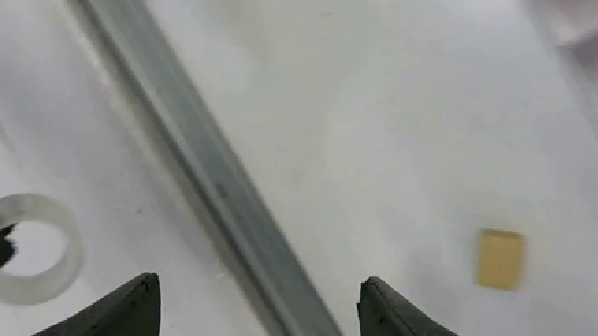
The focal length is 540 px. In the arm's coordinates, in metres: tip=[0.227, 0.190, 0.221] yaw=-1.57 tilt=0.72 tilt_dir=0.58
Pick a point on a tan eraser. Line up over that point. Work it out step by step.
Tan eraser: pixel (502, 247)
Spot straight below the gripper: (420, 161)
Offset right in the picture ≈ 0.053 m
Offset up in the picture ≈ -0.044 m
Picture right, in the arm's axes = (cos(yaw), sin(yaw)) = (cos(-1.57), sin(-1.57)) = (0.001, -1.000)
Picture up, in the arm's axes = (-sin(yaw), cos(yaw)) = (1.000, 0.001)
Move = offset right × picture right + offset up × picture up = 0.053 × (0.001, -1.000) + (-0.044) × (1.000, 0.001) = (-0.044, -0.053) m
Goal = tip + move = (0.227, 0.190) + (-0.044, -0.053) = (0.183, 0.137) m
Length of the move = √((-0.044)² + (-0.053)²) = 0.069 m
Lined up before the move (within 0.02 m)? 0.069 ≥ 0.02, so no
